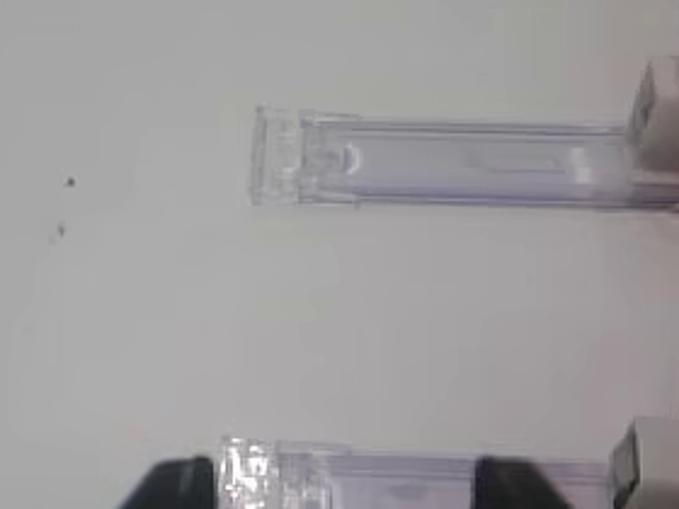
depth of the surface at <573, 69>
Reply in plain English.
Estimated at 44.1 centimetres.
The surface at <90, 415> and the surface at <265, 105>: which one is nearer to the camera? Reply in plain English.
I'd say the surface at <90, 415>.
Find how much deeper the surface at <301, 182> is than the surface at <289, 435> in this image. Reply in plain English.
5.6 centimetres more distance.
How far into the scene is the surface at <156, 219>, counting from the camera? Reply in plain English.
That's 40.9 centimetres.
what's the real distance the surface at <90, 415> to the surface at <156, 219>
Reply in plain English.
Approximately 7.6 centimetres.
